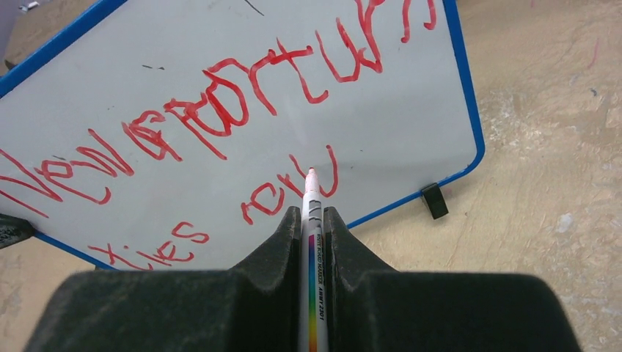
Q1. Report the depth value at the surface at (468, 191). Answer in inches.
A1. 10.2

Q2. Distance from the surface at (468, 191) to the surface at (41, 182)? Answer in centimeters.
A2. 29.8

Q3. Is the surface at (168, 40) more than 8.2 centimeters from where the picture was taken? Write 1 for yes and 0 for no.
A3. 1

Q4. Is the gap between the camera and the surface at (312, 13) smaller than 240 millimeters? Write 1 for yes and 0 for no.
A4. 1

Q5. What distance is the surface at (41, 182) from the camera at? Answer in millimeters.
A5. 190

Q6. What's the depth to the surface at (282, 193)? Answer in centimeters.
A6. 22.7

